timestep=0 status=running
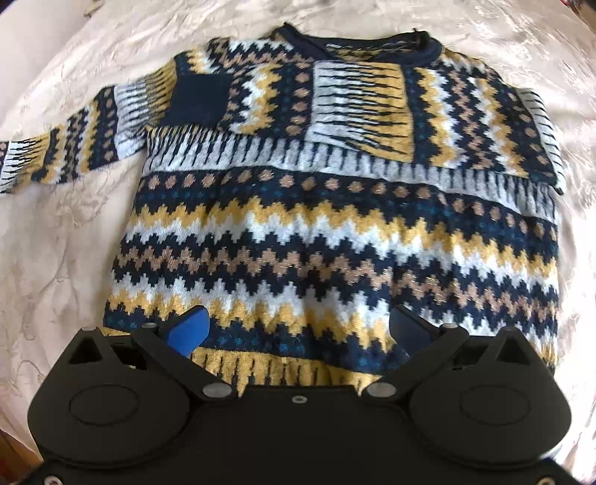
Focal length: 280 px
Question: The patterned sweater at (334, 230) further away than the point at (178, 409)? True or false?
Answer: true

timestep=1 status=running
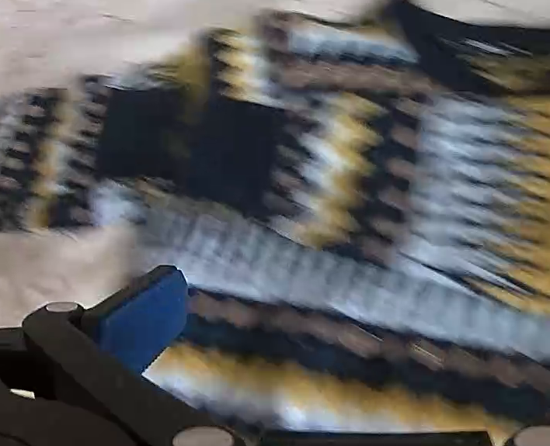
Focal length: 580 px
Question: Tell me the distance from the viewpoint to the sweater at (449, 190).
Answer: Somewhere near 284 millimeters.

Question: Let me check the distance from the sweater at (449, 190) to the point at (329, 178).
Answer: I get 66 millimeters.

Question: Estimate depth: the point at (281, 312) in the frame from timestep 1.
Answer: About 293 millimeters.

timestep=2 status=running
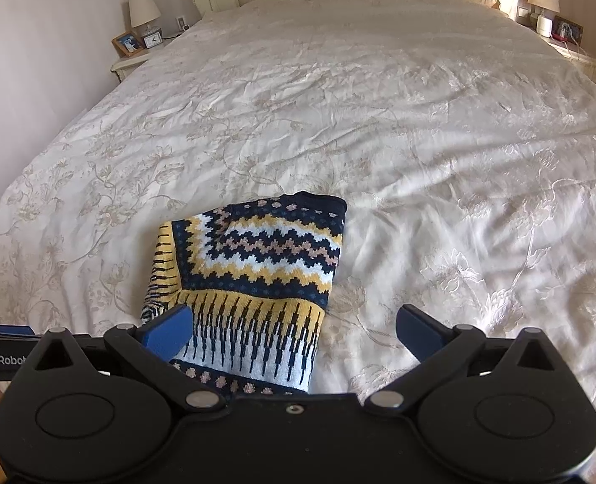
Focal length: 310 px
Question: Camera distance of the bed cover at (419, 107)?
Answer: About 548 millimeters.

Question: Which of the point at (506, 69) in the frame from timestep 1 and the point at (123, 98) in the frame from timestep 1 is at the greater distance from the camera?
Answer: The point at (123, 98) in the frame from timestep 1 is further.

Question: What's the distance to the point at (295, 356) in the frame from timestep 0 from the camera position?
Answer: 171 millimeters.

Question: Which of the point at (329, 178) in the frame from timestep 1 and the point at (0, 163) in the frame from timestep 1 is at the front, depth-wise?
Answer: Going with the point at (329, 178) in the frame from timestep 1.

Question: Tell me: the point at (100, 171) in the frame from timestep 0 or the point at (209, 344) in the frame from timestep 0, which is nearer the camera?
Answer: the point at (209, 344) in the frame from timestep 0

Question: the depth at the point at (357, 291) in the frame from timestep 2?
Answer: That's 340 millimeters.

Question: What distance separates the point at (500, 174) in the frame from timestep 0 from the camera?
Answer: About 195 millimeters from the camera.

